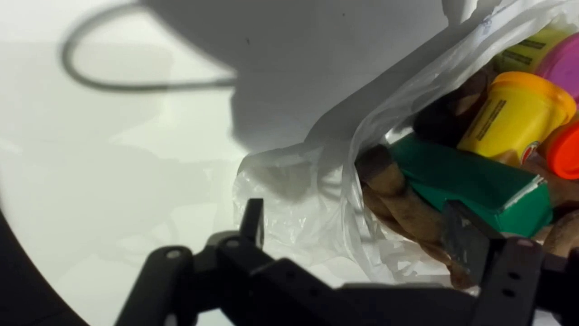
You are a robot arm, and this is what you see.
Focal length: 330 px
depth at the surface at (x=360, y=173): 9.6 in
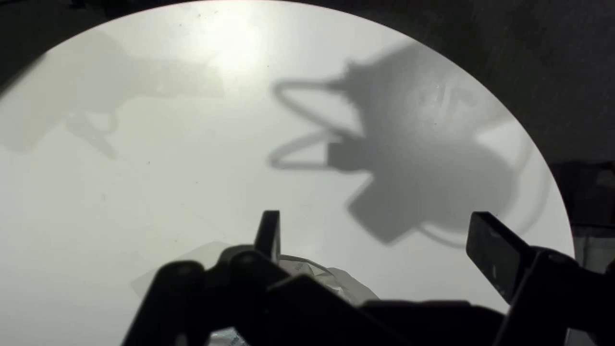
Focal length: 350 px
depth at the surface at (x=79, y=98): 17.2 in
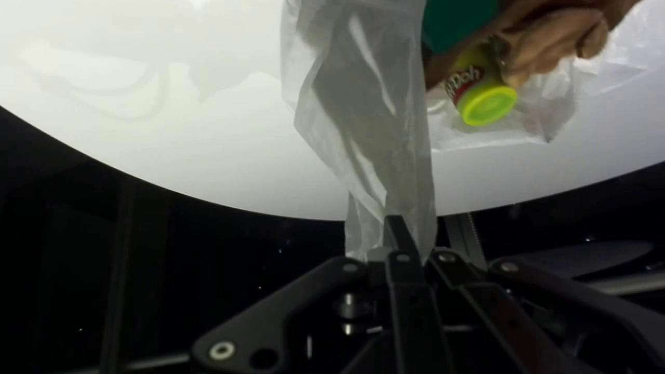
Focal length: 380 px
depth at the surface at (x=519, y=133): 12.4 in
